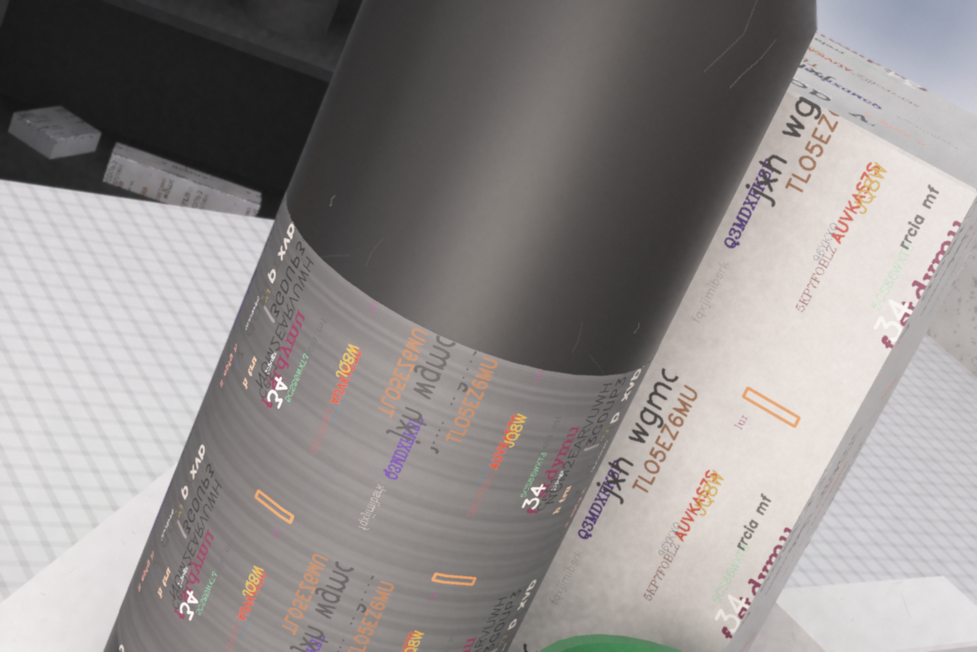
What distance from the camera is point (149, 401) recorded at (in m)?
1.193

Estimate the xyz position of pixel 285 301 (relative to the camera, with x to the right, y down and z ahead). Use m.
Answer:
(-0.042, -0.005, 0.415)

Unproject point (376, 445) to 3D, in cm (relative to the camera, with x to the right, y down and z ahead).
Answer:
(-2.3, 2.4, 40.8)

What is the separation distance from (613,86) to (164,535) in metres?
0.152

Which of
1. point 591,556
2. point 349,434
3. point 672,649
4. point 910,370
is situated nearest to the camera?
point 349,434

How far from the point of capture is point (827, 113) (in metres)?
0.456

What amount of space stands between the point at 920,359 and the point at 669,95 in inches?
58.42

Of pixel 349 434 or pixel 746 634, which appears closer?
pixel 349 434

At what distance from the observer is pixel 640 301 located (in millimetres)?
405

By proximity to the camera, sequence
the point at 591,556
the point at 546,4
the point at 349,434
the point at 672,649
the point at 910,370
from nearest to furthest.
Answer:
1. the point at 546,4
2. the point at 349,434
3. the point at 672,649
4. the point at 591,556
5. the point at 910,370

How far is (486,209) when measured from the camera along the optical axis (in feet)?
1.267

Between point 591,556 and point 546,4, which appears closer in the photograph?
point 546,4

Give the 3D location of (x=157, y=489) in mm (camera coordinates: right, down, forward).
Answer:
(-100, 50, 605)

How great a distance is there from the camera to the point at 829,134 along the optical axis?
0.457 m

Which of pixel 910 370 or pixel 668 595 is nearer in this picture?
pixel 668 595

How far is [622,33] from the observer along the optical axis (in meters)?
0.370

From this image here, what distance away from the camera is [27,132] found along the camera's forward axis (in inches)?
96.76

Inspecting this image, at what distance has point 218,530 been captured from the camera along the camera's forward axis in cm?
43.1

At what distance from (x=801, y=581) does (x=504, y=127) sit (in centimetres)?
99.4

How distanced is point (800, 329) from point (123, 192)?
6.751ft

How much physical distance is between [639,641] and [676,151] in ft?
0.449

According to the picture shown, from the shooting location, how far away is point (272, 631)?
0.428 meters

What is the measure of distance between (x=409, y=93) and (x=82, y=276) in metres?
0.944
